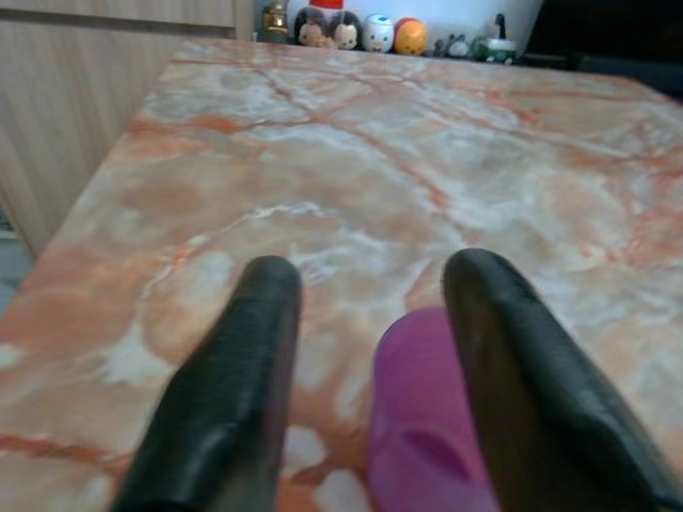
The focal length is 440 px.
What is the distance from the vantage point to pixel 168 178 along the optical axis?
0.37 meters

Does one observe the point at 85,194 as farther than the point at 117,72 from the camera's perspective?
No

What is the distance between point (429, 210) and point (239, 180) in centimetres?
17.1

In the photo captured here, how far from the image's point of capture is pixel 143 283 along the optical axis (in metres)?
0.28

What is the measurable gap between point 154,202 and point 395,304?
0.690 feet

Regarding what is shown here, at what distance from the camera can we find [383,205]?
0.38 metres

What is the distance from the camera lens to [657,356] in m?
0.27

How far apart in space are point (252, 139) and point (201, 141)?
52mm

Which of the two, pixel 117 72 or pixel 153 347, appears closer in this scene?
pixel 153 347

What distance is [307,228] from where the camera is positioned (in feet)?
1.11

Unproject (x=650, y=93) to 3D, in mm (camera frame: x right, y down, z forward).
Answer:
(574, -295, 811)

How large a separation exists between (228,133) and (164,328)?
0.869ft

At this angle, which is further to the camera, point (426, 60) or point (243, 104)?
point (426, 60)

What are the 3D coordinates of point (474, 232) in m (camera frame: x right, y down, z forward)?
(0.107, -0.015, 0.362)

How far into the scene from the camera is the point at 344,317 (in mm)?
272

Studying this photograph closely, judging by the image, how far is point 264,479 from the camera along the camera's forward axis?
66mm

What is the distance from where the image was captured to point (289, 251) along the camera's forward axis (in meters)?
0.32

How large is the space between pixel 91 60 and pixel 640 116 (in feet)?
3.20

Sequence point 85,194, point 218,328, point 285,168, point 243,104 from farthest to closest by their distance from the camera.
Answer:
point 243,104, point 285,168, point 85,194, point 218,328

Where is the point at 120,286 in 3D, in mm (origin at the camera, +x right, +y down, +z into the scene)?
(-144, 23, 271)

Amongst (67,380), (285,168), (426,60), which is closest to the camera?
(67,380)

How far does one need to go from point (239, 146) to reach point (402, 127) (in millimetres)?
202

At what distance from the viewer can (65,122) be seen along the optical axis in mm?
888
